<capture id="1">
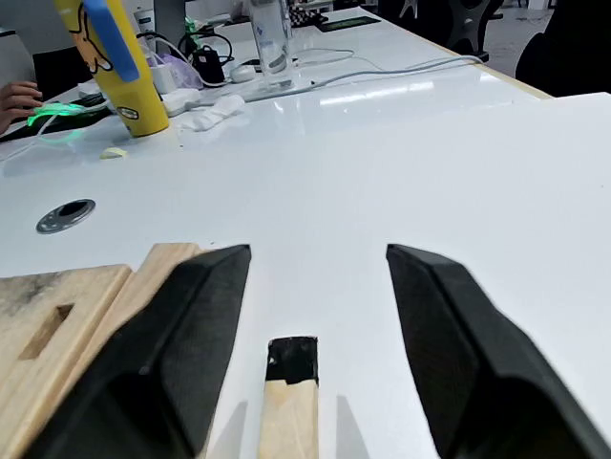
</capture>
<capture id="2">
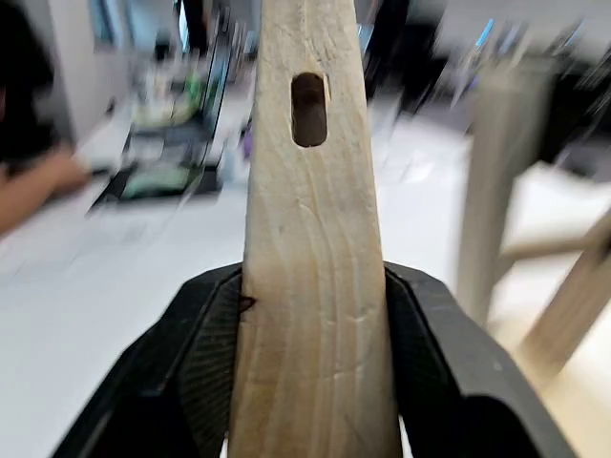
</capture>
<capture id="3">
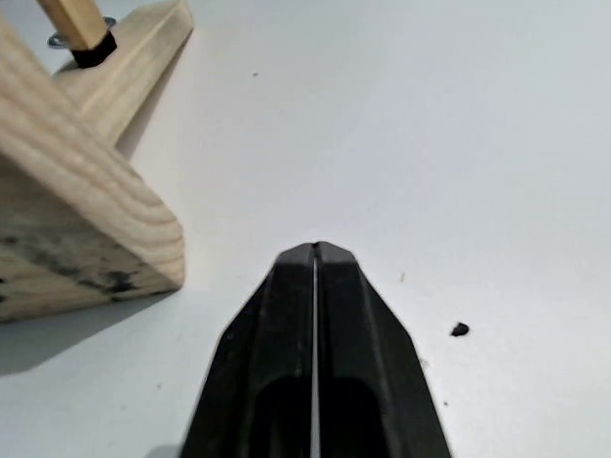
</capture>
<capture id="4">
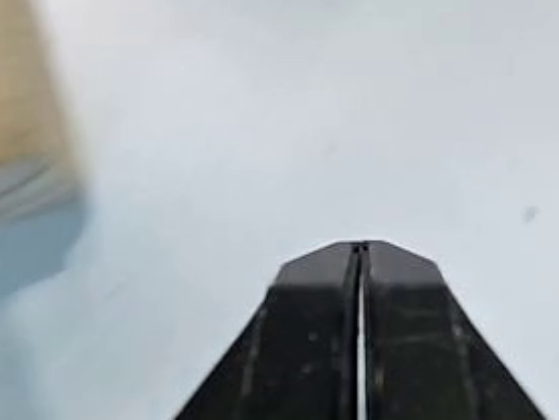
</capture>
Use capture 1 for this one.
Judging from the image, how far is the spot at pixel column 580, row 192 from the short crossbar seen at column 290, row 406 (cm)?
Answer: 25.9 centimeters
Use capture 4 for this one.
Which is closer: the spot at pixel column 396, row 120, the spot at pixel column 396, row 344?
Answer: The spot at pixel column 396, row 344
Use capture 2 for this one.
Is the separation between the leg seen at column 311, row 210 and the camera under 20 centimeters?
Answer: Yes
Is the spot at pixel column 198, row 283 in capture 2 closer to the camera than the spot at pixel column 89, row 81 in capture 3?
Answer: Yes
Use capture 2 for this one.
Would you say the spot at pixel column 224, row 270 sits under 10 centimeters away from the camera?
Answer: Yes
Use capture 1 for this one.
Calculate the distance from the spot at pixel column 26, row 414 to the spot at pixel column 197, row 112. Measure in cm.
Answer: 54.9 centimeters
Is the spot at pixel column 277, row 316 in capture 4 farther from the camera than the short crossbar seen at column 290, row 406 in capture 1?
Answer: No
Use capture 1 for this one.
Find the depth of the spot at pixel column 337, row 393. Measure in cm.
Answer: 13.8 centimeters
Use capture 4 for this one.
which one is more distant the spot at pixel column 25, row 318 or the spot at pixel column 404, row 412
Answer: The spot at pixel column 25, row 318
